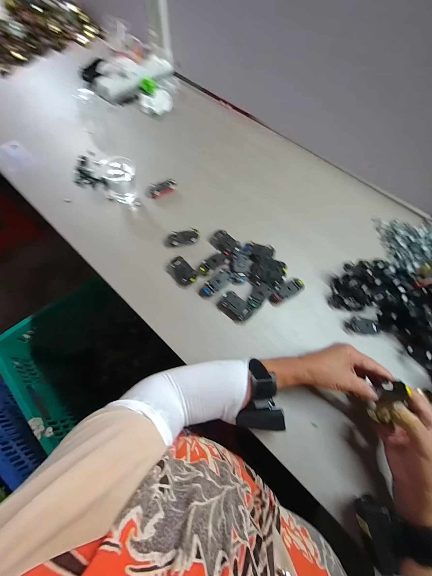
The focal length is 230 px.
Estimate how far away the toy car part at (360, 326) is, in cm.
44.4
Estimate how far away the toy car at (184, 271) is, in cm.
45.6
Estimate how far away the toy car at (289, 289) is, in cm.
45.8
